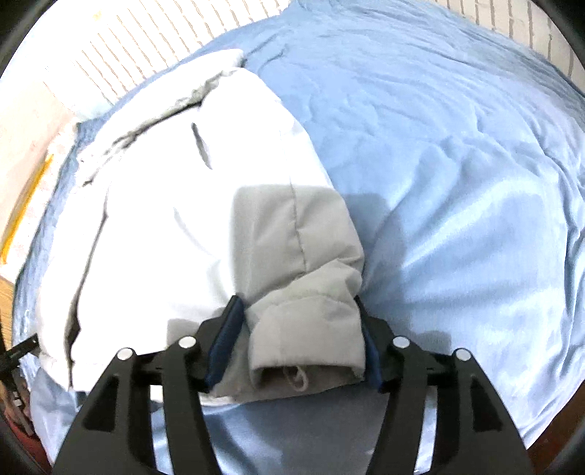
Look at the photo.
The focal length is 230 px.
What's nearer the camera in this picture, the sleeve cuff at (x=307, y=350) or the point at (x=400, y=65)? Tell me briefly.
Closer: the sleeve cuff at (x=307, y=350)
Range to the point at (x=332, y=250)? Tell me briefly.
The depth is 0.111 m.
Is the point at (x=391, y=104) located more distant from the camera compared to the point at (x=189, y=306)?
Yes
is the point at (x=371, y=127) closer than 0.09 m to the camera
No
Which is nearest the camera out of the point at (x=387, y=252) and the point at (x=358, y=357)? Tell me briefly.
Going with the point at (x=358, y=357).
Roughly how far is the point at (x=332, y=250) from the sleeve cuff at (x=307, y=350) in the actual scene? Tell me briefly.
Close to 0.052 m.
